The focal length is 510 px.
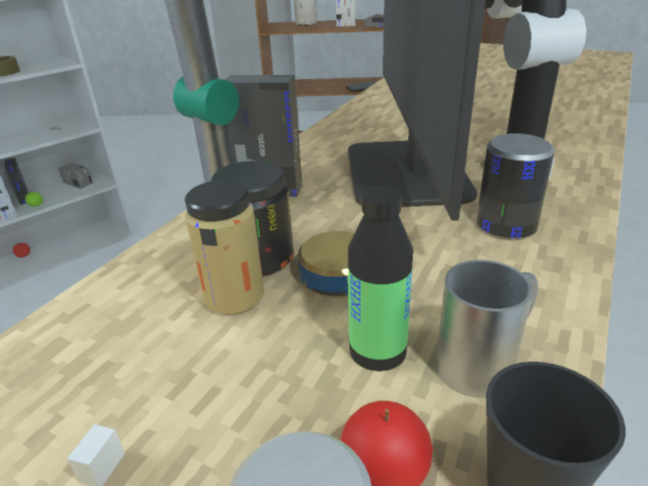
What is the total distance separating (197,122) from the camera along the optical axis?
24.26 inches

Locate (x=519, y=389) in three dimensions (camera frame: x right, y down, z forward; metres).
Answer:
(0.132, 0.099, 0.342)

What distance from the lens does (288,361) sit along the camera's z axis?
0.46 metres

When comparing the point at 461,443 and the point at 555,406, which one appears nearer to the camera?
the point at 555,406

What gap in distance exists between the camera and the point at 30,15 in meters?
1.93

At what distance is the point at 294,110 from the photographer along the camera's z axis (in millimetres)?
680

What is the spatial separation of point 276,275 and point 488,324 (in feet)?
0.87

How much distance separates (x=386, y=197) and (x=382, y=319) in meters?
0.10

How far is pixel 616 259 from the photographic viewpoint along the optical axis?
2.02 m

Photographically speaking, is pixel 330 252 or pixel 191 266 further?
pixel 191 266

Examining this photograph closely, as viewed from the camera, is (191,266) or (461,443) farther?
(191,266)

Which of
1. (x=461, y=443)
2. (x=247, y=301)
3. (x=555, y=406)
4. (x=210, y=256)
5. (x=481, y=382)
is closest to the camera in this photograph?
(x=555, y=406)

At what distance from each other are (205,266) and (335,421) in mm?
190

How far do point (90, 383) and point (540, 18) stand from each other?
2.115 ft

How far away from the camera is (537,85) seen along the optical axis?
0.66 m

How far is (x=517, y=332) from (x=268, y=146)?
43.0cm

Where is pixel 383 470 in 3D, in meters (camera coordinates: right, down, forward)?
(0.037, 0.142, 0.317)

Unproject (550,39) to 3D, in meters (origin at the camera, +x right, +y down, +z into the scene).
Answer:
(0.279, -0.251, 0.624)

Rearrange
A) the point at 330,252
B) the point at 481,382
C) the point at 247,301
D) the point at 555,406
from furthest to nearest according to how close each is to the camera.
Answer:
the point at 330,252 → the point at 247,301 → the point at 481,382 → the point at 555,406

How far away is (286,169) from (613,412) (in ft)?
1.66

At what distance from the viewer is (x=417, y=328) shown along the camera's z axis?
48.9 centimetres

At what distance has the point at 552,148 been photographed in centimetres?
56.8

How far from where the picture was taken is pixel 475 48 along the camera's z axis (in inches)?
16.36
